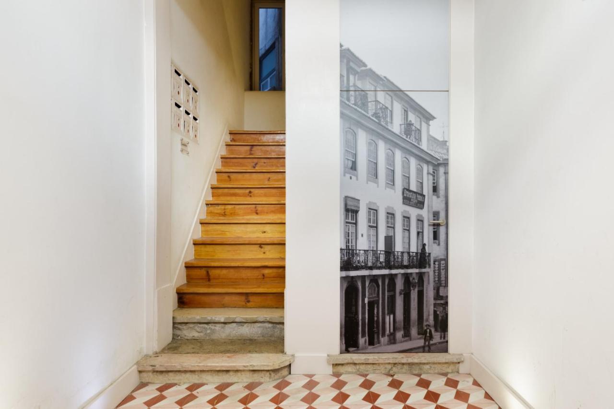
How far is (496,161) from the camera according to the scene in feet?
6.46

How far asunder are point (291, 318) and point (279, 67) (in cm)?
501

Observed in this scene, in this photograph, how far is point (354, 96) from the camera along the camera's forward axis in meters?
2.28

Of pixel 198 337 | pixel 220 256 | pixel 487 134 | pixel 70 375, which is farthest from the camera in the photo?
pixel 220 256

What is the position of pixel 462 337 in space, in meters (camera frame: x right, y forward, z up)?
(1.00, 2.27, -0.85)

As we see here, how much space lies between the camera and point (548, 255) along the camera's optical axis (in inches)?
60.2

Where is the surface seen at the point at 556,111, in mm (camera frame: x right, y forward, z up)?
(1039, 1472, 385)

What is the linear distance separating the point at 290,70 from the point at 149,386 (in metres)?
2.12

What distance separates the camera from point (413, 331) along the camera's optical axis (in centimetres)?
232

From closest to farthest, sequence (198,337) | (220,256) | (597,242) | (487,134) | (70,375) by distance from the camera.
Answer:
(597,242)
(70,375)
(487,134)
(198,337)
(220,256)

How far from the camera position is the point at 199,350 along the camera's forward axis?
2324 millimetres

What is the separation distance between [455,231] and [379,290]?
62 centimetres

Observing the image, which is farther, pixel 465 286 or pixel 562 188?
pixel 465 286

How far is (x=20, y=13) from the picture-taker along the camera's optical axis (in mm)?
1329

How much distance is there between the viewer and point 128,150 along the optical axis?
6.77ft

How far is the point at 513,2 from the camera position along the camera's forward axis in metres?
1.81

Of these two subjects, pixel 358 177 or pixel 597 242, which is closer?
pixel 597 242

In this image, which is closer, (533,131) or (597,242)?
(597,242)

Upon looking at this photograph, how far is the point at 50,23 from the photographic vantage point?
4.87 ft

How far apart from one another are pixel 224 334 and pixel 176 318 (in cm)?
36

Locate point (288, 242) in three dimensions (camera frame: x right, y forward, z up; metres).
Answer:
(-0.12, 2.25, -0.24)

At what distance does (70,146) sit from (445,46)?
7.30ft

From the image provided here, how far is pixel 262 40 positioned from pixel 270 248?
4610 mm
